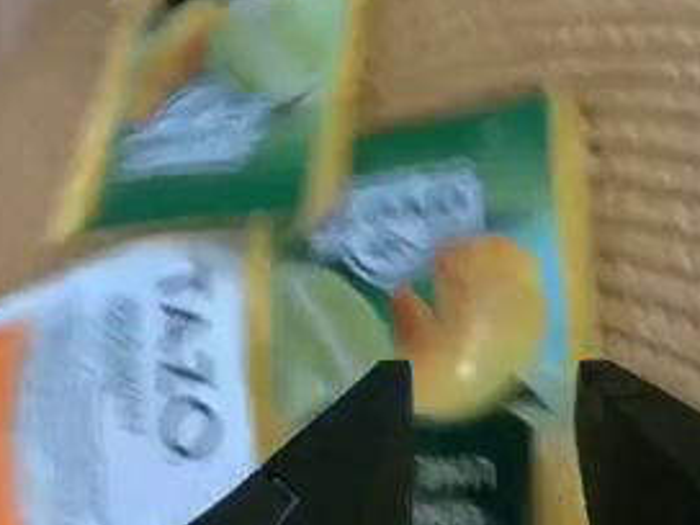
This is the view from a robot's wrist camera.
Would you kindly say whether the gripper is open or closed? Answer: It is open.
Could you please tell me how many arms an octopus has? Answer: Eight arms.
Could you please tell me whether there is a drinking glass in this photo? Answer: No, there is no drinking glass in view.
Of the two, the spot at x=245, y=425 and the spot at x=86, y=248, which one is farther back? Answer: The spot at x=86, y=248 is more distant.
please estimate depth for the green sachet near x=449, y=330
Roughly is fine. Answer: Close to 130 mm.
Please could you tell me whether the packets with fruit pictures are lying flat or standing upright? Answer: Lying flat.
